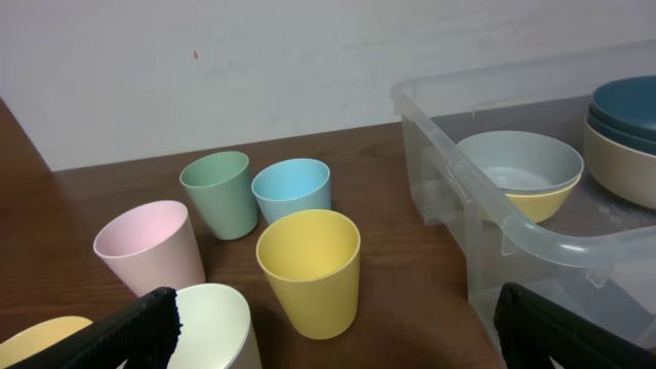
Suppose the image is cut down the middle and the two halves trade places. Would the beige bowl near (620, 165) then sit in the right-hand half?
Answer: no
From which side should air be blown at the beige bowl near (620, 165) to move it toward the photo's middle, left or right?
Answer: right
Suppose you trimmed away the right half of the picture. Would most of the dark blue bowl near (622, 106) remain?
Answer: no
